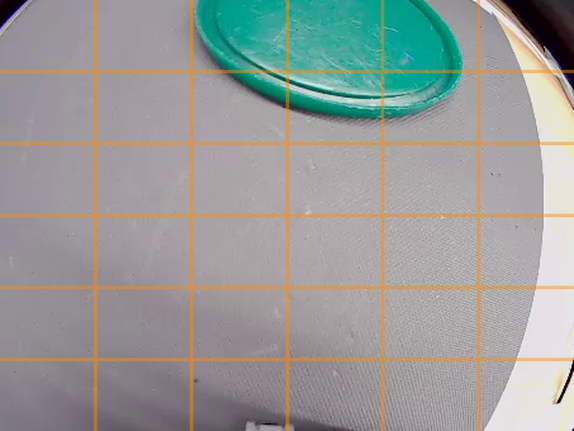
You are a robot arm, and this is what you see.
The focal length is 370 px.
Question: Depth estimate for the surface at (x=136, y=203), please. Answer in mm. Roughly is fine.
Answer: 80

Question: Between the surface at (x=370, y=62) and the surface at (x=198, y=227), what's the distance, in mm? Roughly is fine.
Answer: 64

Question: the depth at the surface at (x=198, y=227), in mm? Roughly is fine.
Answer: 80

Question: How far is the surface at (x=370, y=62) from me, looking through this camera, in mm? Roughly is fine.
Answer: 85

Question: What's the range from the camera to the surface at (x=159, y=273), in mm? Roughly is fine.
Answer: 78

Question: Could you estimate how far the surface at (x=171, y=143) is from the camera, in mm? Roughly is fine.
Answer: 83

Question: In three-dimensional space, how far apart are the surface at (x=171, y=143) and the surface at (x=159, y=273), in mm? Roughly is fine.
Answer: 31

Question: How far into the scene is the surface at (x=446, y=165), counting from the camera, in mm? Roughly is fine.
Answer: 86

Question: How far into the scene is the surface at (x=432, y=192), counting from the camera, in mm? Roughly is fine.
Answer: 84

